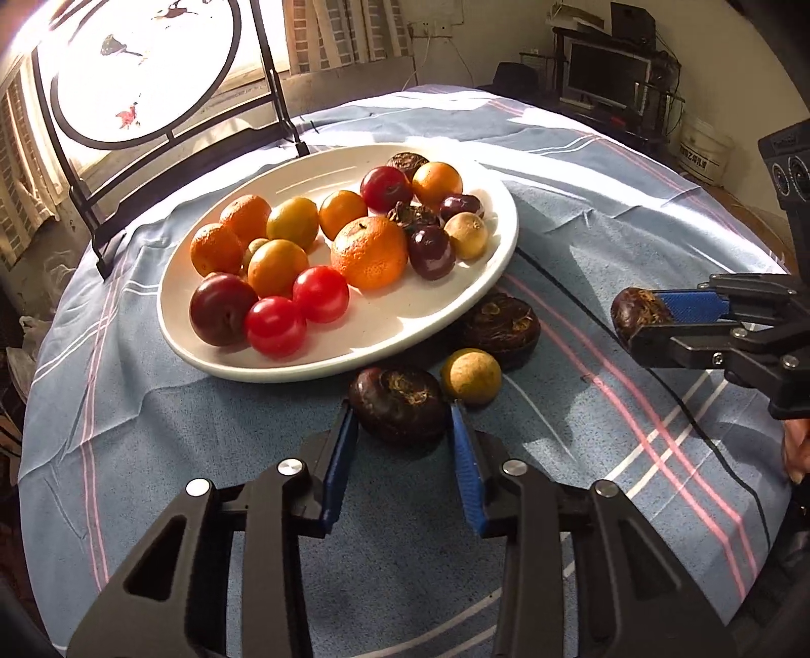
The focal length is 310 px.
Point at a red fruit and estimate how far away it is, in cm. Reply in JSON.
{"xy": [322, 289], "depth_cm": 15.4}
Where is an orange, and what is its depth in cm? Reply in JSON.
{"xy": [369, 250], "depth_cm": 15.7}
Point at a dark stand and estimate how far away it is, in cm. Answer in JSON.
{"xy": [158, 183], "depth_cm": 31.8}
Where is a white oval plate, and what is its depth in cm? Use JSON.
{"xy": [389, 321], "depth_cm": 16.4}
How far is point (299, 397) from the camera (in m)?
0.146
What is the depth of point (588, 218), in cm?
20.5
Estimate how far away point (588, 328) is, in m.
0.155
